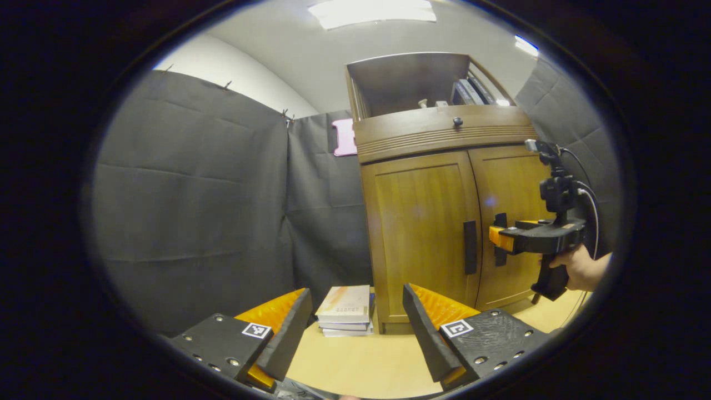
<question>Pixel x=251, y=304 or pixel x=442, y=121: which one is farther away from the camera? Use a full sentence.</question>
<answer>Looking at pixel x=251, y=304 and pixel x=442, y=121, the one further back is pixel x=251, y=304.</answer>
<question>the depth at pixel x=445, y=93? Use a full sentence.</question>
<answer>The camera sees pixel x=445, y=93 at a depth of 72.1 cm.</answer>
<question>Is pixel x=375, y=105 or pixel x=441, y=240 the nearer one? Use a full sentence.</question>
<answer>Comparing how far pixel x=375, y=105 and pixel x=441, y=240 are from the camera, the nearer is pixel x=441, y=240.</answer>
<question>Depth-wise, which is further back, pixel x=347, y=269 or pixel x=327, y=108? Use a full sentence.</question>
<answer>Looking at pixel x=347, y=269 and pixel x=327, y=108, the one further back is pixel x=327, y=108.</answer>
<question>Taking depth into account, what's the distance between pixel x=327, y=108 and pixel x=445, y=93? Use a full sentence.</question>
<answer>Measured in 3D, the distance from pixel x=327, y=108 to pixel x=445, y=93 is 195.0 cm.</answer>
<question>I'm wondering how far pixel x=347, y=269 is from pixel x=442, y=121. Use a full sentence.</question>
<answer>The straight-line distance between pixel x=442, y=121 and pixel x=347, y=269 is 106.7 cm.</answer>
